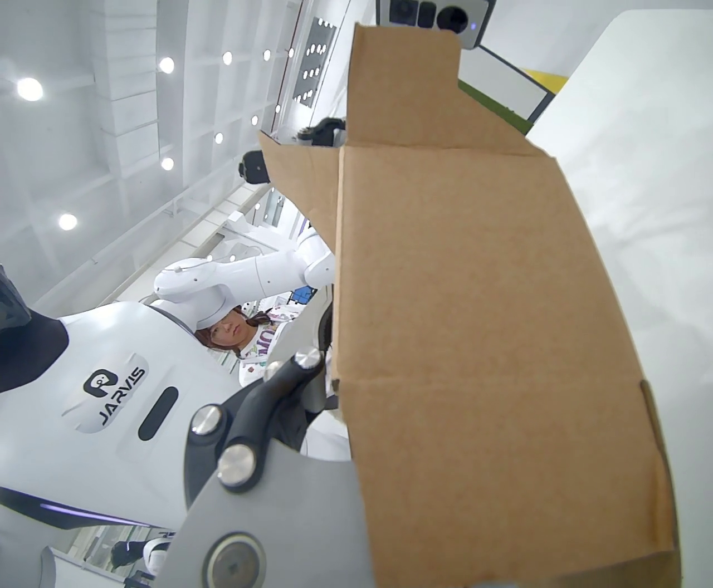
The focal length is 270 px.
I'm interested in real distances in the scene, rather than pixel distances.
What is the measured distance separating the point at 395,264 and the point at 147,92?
5.64 meters

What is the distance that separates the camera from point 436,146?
0.304 feet

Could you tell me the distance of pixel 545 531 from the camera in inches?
1.82

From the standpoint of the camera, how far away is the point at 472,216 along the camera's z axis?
0.08 meters

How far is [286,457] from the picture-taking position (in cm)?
5.9

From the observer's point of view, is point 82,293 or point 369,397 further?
point 82,293

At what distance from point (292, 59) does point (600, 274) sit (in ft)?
26.24

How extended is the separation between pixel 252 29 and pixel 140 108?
2.75 meters

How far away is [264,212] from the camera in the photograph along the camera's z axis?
645.2 centimetres

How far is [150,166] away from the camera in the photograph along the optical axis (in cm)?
432.5

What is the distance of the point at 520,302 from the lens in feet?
0.23

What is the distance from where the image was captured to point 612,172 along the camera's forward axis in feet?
0.93

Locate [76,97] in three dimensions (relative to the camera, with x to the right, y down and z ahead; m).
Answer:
(-3.520, -2.313, 3.084)

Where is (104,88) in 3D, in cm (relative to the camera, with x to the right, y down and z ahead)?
(-334.8, -256.7, 333.1)

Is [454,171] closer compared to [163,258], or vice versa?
[454,171]

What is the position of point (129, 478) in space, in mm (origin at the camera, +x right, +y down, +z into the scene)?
(-260, 241, 286)

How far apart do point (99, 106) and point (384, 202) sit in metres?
5.44

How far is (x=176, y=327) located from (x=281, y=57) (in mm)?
7535

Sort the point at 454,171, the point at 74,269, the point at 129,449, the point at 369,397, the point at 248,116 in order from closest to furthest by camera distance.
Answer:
the point at 369,397
the point at 454,171
the point at 129,449
the point at 74,269
the point at 248,116

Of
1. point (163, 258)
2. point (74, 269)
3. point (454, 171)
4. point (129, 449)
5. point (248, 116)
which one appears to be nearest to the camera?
point (454, 171)

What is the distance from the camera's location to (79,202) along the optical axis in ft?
11.70

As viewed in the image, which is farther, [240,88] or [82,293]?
[240,88]

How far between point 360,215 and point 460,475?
0.223 feet
